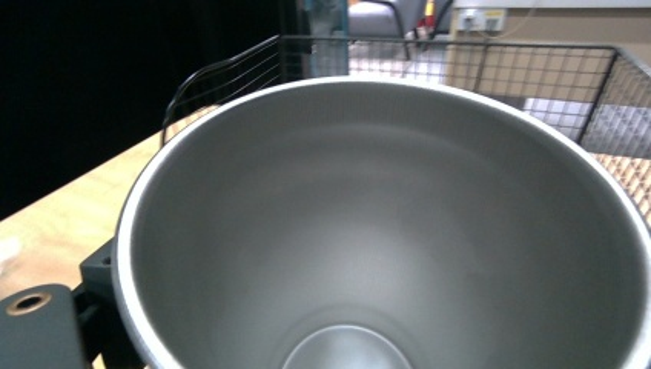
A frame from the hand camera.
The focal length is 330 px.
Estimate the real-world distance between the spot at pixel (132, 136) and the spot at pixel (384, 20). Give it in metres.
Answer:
2.513
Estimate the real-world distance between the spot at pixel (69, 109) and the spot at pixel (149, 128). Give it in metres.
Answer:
0.294
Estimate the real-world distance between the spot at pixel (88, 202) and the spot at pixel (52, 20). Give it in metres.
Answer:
0.883
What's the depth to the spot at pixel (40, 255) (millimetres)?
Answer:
347
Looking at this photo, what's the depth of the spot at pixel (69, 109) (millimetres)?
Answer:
1049
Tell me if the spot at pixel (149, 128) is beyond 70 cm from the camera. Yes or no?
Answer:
yes
